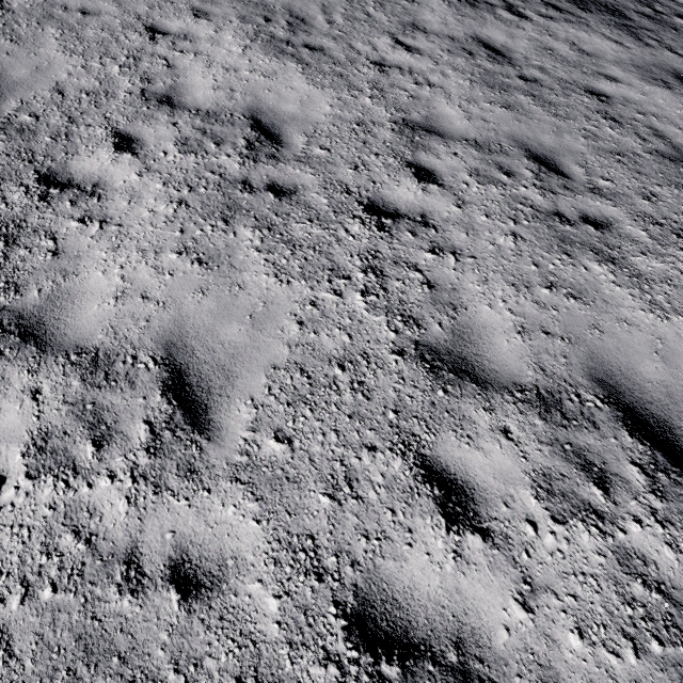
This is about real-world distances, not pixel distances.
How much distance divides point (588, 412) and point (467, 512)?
4.93 feet

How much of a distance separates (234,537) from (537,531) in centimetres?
229

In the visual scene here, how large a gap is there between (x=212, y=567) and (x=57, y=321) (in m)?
2.76

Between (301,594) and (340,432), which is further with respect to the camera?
(340,432)

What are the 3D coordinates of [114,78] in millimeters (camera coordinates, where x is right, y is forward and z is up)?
(-3645, 5488, 4228)

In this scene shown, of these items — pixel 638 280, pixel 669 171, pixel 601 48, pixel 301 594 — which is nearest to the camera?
pixel 301 594

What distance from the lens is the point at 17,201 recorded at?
4.11 m

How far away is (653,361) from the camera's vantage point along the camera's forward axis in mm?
3430

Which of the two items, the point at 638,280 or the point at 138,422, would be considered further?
the point at 638,280

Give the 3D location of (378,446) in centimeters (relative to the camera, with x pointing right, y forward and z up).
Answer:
(31, 288, -89)

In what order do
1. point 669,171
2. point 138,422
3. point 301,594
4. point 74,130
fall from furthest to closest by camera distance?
point 669,171, point 74,130, point 138,422, point 301,594

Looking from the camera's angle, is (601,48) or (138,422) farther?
(601,48)

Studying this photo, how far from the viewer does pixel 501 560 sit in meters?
2.51

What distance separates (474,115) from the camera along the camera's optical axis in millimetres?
5699

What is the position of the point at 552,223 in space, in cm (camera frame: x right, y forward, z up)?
(272, 441, 152)

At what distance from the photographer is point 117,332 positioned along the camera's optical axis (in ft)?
10.9

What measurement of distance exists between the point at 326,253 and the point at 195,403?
2.13 m

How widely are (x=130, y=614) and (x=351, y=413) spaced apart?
205cm

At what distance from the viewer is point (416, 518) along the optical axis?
8.61 feet

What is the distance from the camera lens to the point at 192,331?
131 inches

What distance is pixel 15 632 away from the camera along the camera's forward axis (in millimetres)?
2238

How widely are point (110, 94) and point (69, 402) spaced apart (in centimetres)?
508

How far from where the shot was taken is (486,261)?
3975mm
